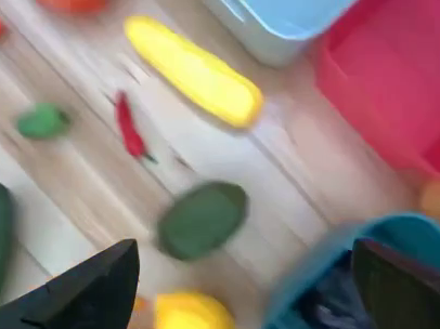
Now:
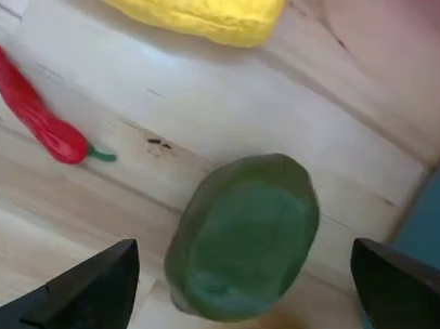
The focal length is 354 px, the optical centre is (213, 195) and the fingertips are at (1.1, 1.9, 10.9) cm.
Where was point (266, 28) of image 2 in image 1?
[245, 122]
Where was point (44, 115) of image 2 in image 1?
[131, 129]
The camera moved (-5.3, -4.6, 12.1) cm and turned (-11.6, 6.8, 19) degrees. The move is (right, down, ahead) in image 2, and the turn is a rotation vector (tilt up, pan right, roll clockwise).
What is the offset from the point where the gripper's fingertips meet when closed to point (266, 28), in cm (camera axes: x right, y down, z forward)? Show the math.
In image 1: (245, 122)
Lens distortion: small
Corrected for the turn = (245, 122) rotated by (11.6, -6.8, -19) degrees = (165, 44)
Shift in x = 165 - 266 = -101 px
Pixels from centre = 165 - 213 = -48 px
Depth = (focal length * move right - pixels from centre * move ahead) / shift = (354 * (-5.3) - (-48) * 12.1) / (-101) = (-1876.2 - (-580.8)) / (-101) = -1295.4 / (-101) = 12.8 cm
Right of the camera = (x - centre x) * depth / focal length = (266 - 213) * 12.8 / 354 = 1.9 cm
Down from the camera = (y - centre y) * depth / focal length = (28 - 195) * 12.8 / 354 = -6.0 cm
From the fingertips = (right, down, depth) - fingertips = (1.9, -6.0, 12.8) - (1.1, 1.9, 10.9) = (0.8, -7.9, 1.9) cm
Would the fingertips close on that exact spot? no
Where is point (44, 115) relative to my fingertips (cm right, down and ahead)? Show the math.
In image 1: (131, 129)
Lens distortion: small
Corrected for the turn = (131, 129) rotated by (11.6, -6.8, -19) degrees = (49, 89)
Shift in y = 89 - 115 = -26 px
Pixels from centre = 89 - 195 = -106 px
Depth = (focal length * move down - pixels from centre * move ahead) / shift = (354 * (-4.6) - (-106) * 12.1) / (-26) = (-1628.4 - (-1282.6)) / (-26) = -345.8 / (-26) = 13.3 cm
Right of the camera = (x - centre x) * depth / focal length = (44 - 213) * 13.3 / 354 = -6.3 cm
Down from the camera = (y - centre y) * depth / focal length = (115 - 195) * 13.3 / 354 = -3.0 cm
From the fingertips = (right, down, depth) - fingertips = (-6.3, -3.0, 13.3) - (1.1, 1.9, 10.9) = (-7.4, -4.9, 2.4) cm
Would the fingertips close on that exact spot? no
